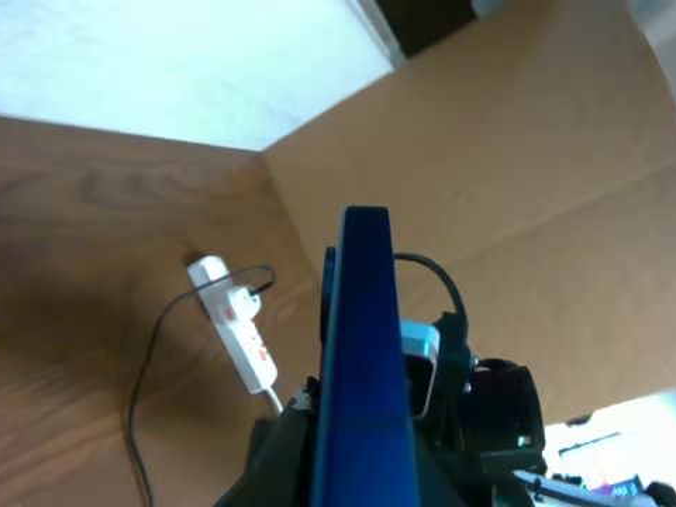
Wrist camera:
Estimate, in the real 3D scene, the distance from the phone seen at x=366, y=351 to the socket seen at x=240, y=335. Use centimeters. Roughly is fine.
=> Close to 61 cm.
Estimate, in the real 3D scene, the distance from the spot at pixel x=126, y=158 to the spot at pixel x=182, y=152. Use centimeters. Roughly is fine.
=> Close to 15 cm.
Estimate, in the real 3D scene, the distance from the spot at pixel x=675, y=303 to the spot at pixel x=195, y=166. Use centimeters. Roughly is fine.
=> Close to 91 cm.
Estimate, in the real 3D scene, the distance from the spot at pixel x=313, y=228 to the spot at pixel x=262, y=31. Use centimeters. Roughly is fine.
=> Close to 53 cm.
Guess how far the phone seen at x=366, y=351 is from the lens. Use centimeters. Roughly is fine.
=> About 7 cm from the camera.
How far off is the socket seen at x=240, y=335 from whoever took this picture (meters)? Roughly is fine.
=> Roughly 0.65 m.
